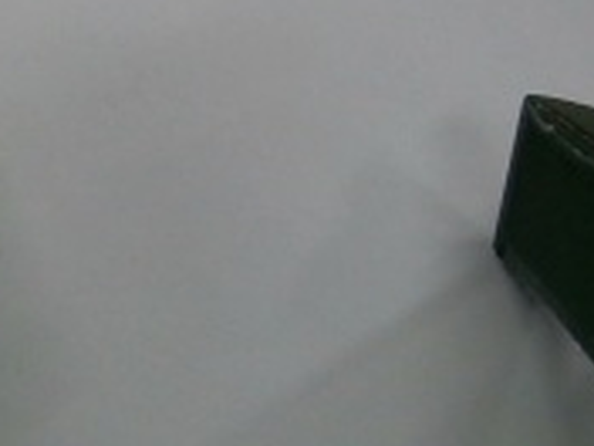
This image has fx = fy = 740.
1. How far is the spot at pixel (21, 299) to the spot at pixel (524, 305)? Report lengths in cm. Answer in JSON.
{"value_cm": 6.9}
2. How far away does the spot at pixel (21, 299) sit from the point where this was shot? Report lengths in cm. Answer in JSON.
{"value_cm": 9.6}
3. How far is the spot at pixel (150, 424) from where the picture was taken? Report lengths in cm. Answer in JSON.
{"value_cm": 9.2}
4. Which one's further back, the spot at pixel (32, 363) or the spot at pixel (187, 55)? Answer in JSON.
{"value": "spot at pixel (187, 55)"}
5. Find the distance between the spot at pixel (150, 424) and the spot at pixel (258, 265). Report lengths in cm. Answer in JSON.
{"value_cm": 2.6}
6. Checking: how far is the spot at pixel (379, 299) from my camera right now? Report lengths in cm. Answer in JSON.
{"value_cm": 10.6}
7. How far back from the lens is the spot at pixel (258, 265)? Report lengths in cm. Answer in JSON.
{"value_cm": 10.5}
